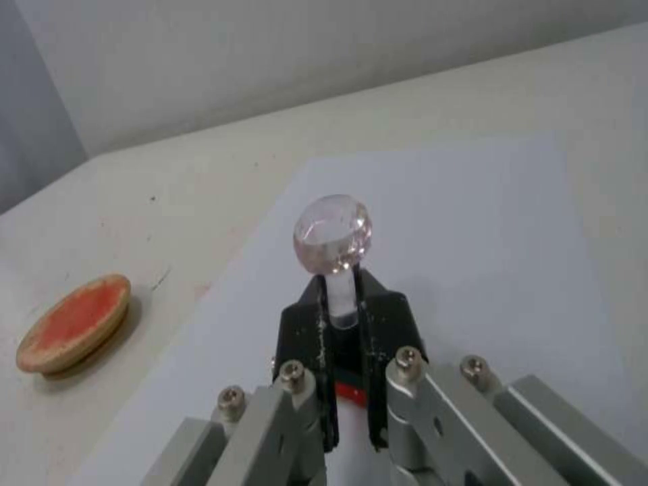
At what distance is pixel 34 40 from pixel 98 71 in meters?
0.127

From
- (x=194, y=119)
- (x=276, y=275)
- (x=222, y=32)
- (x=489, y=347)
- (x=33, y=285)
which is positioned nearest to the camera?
(x=489, y=347)

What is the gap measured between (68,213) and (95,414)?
1.057 feet

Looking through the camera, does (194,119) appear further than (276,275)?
Yes

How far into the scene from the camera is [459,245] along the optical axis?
0.176 m

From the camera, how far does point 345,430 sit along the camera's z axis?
0.121m

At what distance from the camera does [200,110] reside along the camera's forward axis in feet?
1.715

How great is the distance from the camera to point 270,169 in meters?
0.317

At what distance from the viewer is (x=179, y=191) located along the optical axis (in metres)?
0.340

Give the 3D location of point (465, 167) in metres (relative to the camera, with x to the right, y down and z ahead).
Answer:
(0.098, -0.042, 0.229)

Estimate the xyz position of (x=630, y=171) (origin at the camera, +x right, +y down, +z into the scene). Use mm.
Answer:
(172, -32, 182)

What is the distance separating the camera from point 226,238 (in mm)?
244

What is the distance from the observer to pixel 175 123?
54.8cm

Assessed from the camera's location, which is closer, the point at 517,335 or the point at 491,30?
the point at 517,335

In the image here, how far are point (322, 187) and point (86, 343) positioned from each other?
171mm

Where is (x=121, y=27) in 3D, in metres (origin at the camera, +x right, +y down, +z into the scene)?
(-0.315, -0.257, 0.502)

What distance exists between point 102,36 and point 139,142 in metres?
0.134

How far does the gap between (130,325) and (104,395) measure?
0.135 ft

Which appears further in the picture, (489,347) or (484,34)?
(484,34)

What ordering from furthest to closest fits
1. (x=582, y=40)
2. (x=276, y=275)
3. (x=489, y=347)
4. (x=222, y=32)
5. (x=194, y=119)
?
(x=194, y=119)
(x=222, y=32)
(x=582, y=40)
(x=276, y=275)
(x=489, y=347)

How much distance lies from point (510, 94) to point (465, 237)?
7.02 inches

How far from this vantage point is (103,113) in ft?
1.918

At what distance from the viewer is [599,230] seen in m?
0.159
